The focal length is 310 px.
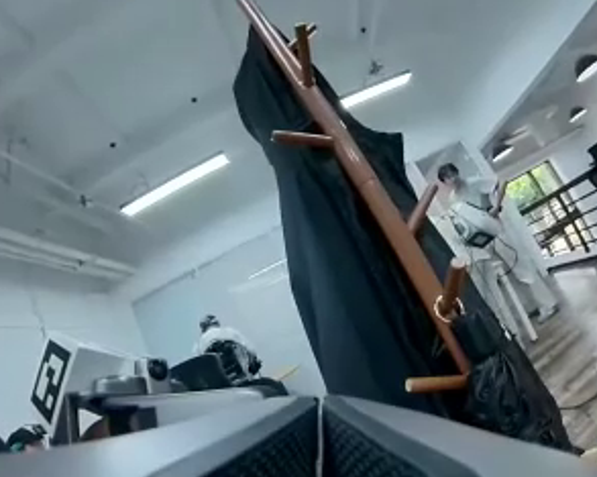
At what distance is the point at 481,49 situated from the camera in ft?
10.348

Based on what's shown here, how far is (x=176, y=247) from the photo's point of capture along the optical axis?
13.712 feet

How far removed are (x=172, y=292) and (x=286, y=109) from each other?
4016mm

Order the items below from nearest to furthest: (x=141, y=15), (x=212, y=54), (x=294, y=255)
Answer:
(x=294, y=255) < (x=141, y=15) < (x=212, y=54)

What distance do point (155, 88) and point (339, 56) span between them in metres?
2.164

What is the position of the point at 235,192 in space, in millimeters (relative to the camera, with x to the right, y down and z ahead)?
(-881, -639, 4256)

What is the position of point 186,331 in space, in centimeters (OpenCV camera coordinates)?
(-148.0, 119.8, 384.8)

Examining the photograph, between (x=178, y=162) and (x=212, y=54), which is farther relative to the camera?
(x=178, y=162)

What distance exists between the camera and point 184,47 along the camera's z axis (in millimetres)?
2650

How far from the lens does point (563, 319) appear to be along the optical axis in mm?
2090

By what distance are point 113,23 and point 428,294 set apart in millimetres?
3074

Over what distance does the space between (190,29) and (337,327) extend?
10.257 feet

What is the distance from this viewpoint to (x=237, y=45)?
2.886 meters

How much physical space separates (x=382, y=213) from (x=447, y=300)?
0.145m

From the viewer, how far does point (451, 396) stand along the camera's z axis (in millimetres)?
366

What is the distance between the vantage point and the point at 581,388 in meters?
1.176

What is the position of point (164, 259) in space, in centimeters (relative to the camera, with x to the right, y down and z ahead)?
(-187.9, 28.7, 415.7)

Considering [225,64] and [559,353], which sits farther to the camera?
[225,64]

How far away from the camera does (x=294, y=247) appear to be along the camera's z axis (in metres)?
0.485

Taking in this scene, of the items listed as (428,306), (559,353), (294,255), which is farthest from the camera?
(559,353)

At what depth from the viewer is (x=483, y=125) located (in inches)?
147.85

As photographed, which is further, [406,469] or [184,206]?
[184,206]

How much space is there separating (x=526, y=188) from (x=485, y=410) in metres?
4.672
